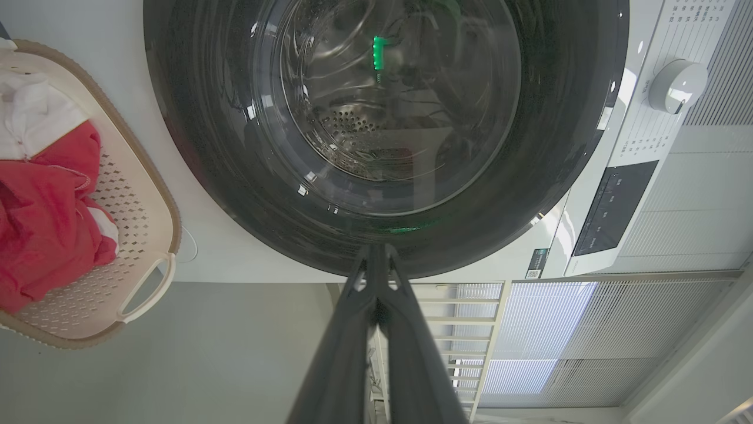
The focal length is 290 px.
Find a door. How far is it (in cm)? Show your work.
Position in the image: (193, 146)
Edge pixels: (173, 139), (592, 139)
Span in the image = 592 - 173 = 419 px
Actual span ~ 46.5 cm
Depth = focal length * actual span / span in the image = 290 * 46.5 / 419 = 32.2 cm
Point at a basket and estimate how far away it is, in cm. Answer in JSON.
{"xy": [147, 194], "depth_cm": 40.4}
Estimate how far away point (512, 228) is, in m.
0.36
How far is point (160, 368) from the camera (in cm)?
53.6
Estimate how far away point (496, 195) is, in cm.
35.7
